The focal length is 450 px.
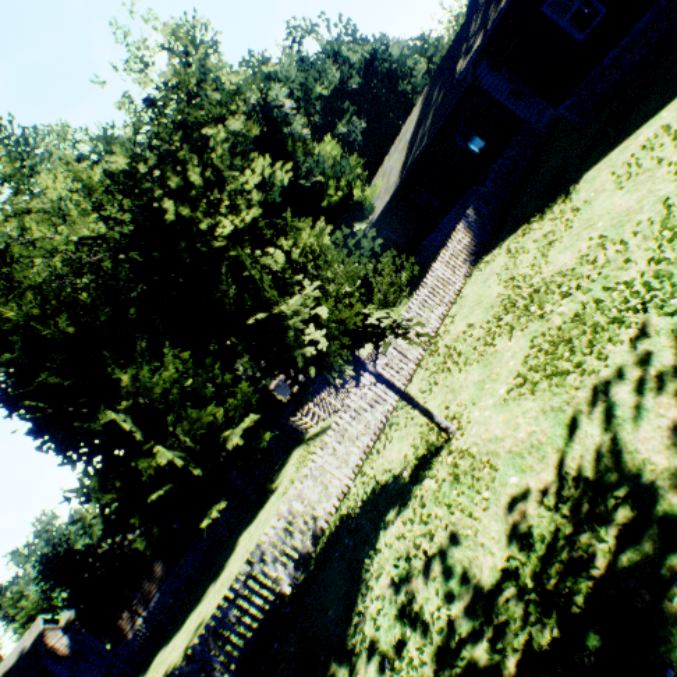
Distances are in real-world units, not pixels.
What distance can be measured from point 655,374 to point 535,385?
196 centimetres

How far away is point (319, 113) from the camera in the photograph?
35.7 meters

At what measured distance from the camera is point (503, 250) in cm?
1343

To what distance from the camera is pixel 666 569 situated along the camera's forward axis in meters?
3.49

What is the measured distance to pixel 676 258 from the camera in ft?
17.0

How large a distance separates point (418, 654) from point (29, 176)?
4827 cm

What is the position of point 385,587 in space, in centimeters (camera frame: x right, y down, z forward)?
(76, 382, 723)

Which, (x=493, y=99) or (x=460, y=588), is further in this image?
(x=493, y=99)

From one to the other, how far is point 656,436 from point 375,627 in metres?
4.62

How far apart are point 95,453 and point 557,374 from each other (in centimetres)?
2314

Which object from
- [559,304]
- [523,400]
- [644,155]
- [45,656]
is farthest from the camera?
[45,656]

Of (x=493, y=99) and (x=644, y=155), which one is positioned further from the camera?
(x=493, y=99)

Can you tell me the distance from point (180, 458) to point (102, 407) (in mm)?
4224

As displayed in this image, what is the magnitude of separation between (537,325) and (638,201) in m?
2.75

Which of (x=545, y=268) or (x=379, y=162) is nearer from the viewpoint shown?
(x=545, y=268)

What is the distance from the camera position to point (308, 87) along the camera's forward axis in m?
33.9

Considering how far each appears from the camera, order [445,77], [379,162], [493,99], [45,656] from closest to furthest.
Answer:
[493,99], [445,77], [45,656], [379,162]

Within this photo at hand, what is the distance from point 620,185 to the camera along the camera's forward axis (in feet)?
27.4

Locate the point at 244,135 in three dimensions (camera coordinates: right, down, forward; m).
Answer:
(-5.06, -11.09, 23.82)

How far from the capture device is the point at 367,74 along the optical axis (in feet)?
123

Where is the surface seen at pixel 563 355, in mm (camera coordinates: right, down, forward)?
(3218, 235, 6183)

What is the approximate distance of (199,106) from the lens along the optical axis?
2609 cm

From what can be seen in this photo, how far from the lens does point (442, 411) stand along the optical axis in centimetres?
944
